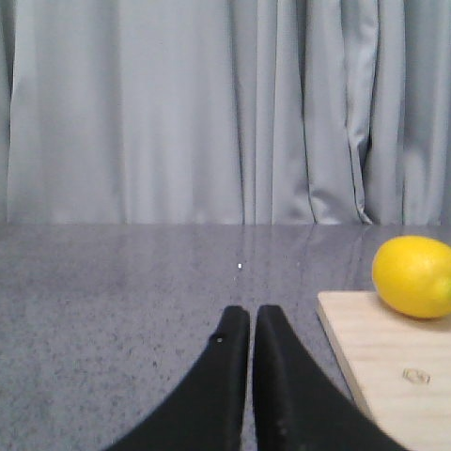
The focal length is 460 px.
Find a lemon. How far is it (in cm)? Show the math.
Location: (418, 272)
Edge pixels: (420, 236), (420, 318)
Size in the image = 318 − 236 = 82 px
Physical size ≈ 6.7 cm
Distance from the camera = focal length × physical size / size in the image = 460 × 6.7 / 82 = 37.6 cm
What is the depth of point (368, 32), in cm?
68.3
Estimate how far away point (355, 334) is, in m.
0.354
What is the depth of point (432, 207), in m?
0.767
